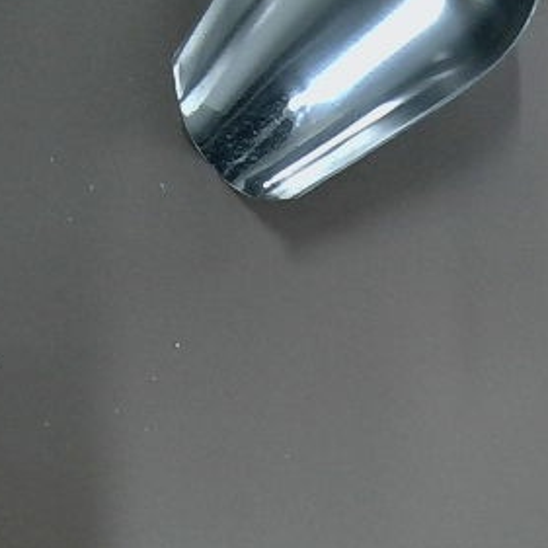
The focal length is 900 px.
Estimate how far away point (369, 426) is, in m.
0.360
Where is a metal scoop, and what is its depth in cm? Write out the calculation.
Location: (336, 38)
Endpoints: (174, 65), (492, 65)
Span in the image = 492 - 174 = 318 px
Actual span ≈ 11.7 cm
Distance from the camera = focal length · actual span / span in the image = 900 · 11.7 / 318 = 33.1 cm
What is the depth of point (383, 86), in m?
0.336
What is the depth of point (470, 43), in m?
0.334
